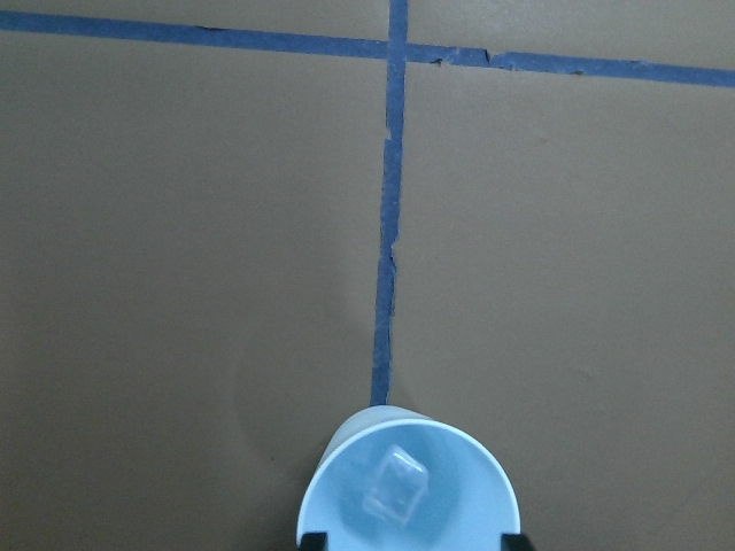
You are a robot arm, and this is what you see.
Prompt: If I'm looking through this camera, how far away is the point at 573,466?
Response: The point at 573,466 has a depth from the camera of 27.3 cm.

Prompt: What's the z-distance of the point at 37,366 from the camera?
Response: The point at 37,366 is at a depth of 25.5 cm.

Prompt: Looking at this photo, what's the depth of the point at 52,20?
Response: The point at 52,20 has a depth from the camera of 26.4 cm.

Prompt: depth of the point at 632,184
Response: The z-distance from the camera to the point at 632,184 is 28.4 cm.

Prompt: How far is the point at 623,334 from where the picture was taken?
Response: From the viewpoint of this photo, the point at 623,334 is 27.9 cm away.

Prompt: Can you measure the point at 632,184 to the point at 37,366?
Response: Going straight from the point at 632,184 to the point at 37,366 covers 31.6 cm.

